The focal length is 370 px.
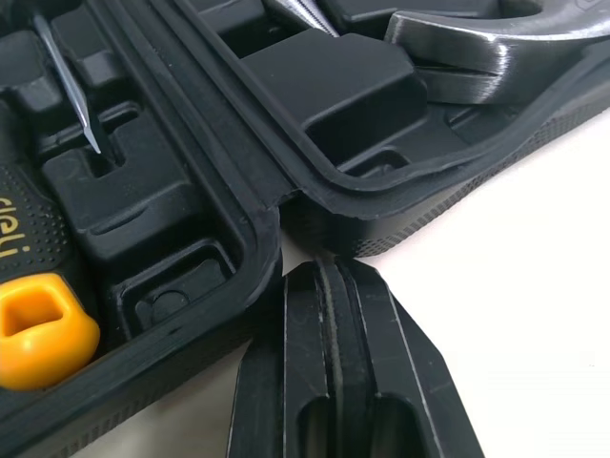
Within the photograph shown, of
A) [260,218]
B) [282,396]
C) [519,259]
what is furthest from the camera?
[519,259]

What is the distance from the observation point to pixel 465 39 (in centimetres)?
9.9

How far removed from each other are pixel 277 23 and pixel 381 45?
42 millimetres

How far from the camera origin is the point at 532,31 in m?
0.097

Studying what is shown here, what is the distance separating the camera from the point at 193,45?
0.105 meters

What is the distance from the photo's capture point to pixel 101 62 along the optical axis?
11.2 centimetres

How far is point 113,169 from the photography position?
0.099 metres

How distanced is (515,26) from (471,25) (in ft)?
0.037

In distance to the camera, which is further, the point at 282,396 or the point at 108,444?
the point at 108,444

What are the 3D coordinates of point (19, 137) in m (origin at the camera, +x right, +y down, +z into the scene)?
(-0.078, -0.024, 0.103)

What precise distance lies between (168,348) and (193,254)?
33 mm

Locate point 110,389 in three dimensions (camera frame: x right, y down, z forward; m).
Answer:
(-0.032, 0.027, 0.061)

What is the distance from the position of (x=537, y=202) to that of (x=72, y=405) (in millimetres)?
124

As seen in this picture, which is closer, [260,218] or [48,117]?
[260,218]

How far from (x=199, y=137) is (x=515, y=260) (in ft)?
0.295

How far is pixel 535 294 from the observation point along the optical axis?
0.320 feet

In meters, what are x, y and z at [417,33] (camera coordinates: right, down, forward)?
(0.033, -0.054, 0.105)

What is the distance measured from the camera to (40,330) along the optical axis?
0.069 meters

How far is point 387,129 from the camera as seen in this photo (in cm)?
10.6

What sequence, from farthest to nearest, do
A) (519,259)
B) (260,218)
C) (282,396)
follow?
(519,259), (260,218), (282,396)

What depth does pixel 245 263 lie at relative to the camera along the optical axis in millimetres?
71

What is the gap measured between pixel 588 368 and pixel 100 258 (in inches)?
4.67

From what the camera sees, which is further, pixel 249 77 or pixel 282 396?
pixel 249 77
